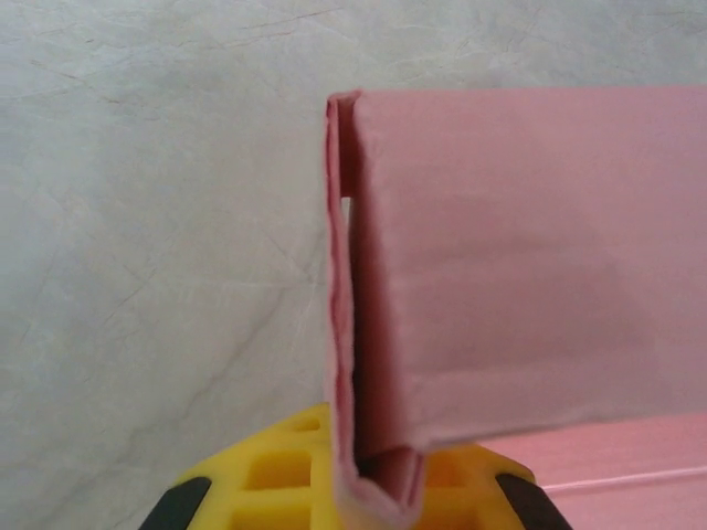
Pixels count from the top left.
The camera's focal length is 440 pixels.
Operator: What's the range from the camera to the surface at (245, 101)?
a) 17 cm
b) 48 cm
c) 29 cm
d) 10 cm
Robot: a
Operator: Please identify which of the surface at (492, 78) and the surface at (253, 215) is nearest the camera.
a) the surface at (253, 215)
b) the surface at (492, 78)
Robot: a
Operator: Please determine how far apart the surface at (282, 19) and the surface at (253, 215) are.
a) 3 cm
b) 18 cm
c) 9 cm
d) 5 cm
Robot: c
